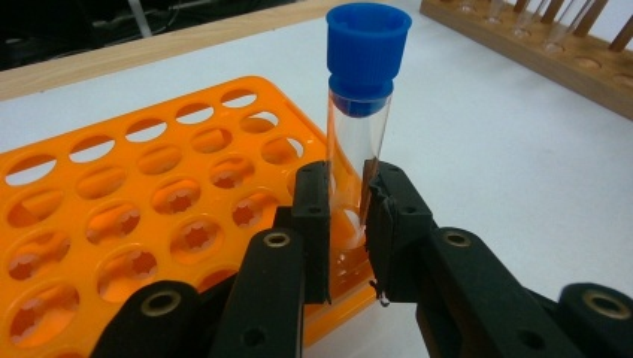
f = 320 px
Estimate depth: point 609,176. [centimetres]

The depth of point 609,176 is 19.2 centimetres.

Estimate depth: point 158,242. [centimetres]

The depth of point 158,242 is 10.7 centimetres.

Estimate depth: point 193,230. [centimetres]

The depth of point 193,230 is 11.2 centimetres.

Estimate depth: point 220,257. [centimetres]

The depth of point 220,257 is 10.3 centimetres.

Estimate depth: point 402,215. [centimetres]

The depth of point 402,215 is 7.3 centimetres.

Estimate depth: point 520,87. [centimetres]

The depth of point 520,87 is 25.4 centimetres.

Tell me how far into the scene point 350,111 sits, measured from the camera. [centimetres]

The distance between the lens and point 350,111 is 6.8 centimetres.

